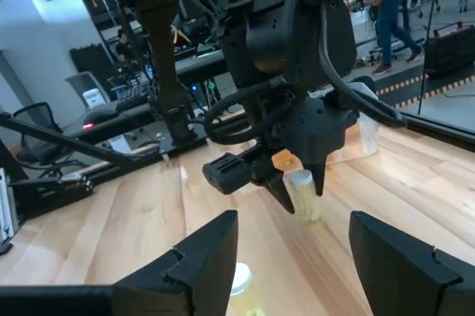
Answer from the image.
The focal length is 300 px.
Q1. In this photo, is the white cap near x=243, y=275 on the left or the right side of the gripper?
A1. left

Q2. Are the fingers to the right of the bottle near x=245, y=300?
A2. yes

